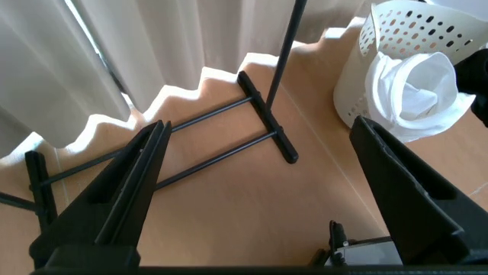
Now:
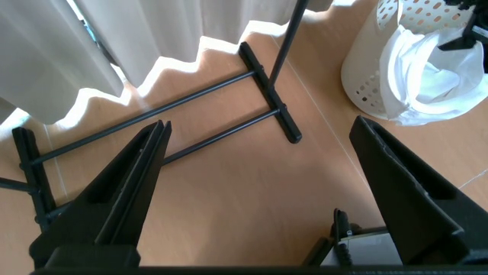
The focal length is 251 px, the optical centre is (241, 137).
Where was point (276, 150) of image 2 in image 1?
[274, 170]
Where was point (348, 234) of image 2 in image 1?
[344, 245]
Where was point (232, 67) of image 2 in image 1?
[232, 94]
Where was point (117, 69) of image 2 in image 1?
[125, 96]
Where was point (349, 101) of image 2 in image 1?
[342, 123]
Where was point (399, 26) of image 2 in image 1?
[379, 52]
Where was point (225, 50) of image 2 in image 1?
[225, 78]
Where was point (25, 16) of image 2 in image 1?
[50, 50]
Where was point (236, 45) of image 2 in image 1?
[235, 74]
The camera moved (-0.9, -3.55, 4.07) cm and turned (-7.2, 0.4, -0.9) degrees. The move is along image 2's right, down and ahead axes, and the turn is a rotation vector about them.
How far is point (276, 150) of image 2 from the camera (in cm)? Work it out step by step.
Same point in image 1: (274, 170)
Lens distortion: small
Corrected for the turn = (274, 170) rotated by (7.2, -0.4, 0.9) degrees = (272, 139)
Disparity in y = 139 - 150 = -11 px
Pixels from centre = 139 - 137 = 2 px
Depth = (focal length * move down - pixels from centre * move ahead) / disparity = (251 * (-3.55) - 2 * 4.07) / (-11) = (-891.05 - 8.14) / (-11) = -899.19 / (-11) = 81.7 cm
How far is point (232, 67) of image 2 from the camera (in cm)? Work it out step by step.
Same point in image 1: (232, 94)
Lens distortion: small
Corrected for the turn = (232, 94) rotated by (7.2, -0.4, 0.9) degrees = (231, 60)
Disparity in y = 60 - 67 = -7 px, too small to triangulate
Depth by eye: about 90.5 cm
